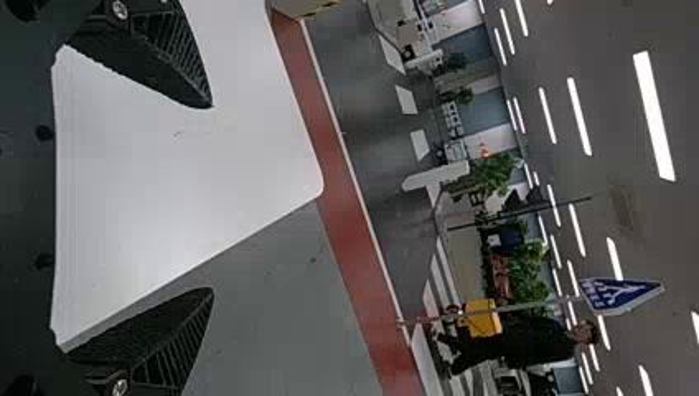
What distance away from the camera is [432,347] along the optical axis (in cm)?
420.4

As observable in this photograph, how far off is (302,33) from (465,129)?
7.628 m

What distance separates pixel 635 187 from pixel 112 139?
5.459m

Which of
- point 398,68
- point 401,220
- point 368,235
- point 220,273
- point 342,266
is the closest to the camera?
point 220,273

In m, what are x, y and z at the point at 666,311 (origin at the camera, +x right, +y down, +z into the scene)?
(3.898, 1.430, 4.435)

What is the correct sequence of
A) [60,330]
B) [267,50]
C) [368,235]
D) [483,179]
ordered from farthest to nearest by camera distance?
1. [483,179]
2. [368,235]
3. [267,50]
4. [60,330]

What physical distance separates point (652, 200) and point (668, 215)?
0.340 m

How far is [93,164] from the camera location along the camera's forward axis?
294 mm

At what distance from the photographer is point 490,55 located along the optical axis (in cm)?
935.5

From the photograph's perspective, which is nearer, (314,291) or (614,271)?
(314,291)

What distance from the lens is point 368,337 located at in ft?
8.744

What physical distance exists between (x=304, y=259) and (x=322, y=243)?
0.929 ft

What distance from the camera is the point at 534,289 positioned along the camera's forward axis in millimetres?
10327

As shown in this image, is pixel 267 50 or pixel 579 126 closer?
pixel 267 50

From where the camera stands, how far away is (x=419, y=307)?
4.107 meters

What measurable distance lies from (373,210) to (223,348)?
91.03 inches

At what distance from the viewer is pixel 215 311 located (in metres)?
1.399

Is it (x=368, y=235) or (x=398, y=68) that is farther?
(x=398, y=68)

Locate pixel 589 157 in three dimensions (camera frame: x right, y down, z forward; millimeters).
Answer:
(3867, -642, 5854)

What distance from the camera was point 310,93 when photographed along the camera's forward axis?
2.890 meters

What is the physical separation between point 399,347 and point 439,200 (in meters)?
4.525

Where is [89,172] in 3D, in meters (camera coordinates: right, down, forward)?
(-0.216, -0.020, 0.289)

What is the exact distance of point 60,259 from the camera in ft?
0.834
